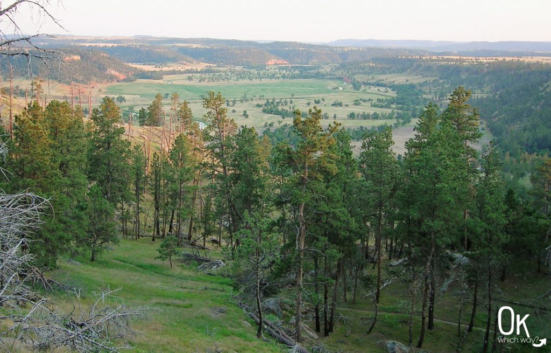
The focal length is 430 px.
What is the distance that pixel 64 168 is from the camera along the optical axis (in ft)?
106

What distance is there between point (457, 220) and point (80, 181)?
2637cm

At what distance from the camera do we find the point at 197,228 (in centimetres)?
5300

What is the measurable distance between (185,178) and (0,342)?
32534 mm

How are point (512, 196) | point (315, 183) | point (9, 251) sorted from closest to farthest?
point (9, 251) < point (315, 183) < point (512, 196)

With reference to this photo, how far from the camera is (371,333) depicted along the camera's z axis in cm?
2912

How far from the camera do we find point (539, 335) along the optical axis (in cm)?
2611

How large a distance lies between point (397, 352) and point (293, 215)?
1025 cm

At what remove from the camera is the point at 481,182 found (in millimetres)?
34625

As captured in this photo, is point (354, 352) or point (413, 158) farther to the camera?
point (413, 158)

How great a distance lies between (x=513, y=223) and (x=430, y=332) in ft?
35.8

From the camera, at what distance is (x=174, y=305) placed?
25.2 metres

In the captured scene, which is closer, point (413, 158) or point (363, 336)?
point (363, 336)

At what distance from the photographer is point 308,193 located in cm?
2242

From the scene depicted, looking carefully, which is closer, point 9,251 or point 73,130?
point 9,251

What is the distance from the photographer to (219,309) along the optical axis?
2552 centimetres

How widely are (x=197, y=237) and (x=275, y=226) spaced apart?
103 feet

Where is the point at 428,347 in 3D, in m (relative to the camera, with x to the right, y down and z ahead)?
(9.76, 10.88, 27.47)

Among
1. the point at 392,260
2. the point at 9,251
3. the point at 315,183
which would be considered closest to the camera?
the point at 9,251

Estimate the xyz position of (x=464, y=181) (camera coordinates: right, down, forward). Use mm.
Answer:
(12759, 327, 29062)

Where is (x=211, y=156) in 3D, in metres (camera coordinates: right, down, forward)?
(-5.58, -1.77, 37.38)

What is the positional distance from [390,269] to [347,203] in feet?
52.0

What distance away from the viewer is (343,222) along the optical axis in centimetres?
2495
